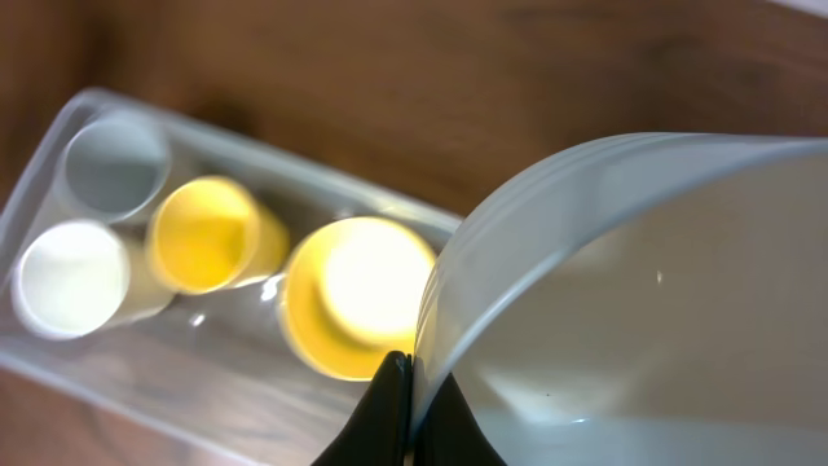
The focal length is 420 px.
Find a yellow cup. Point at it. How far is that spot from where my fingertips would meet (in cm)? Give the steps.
Where the fingertips would meet: at (409, 385), depth ≈ 9.5 cm
Yellow cup: at (216, 250), depth ≈ 31.5 cm
Ahead = object depth − fingertip depth = 31.5 − 9.5 = 22.0 cm
Right of the fingertips ≈ -14.6 cm
Down from the fingertips ≈ -2.0 cm
Straight-line distance = √(ahead² + right² + down²) = √(22.0² + (-14.6)² + (-2.0)²) = 26.5 cm
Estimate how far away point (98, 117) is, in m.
0.390
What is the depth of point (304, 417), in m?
0.347
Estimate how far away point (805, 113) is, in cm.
36.7
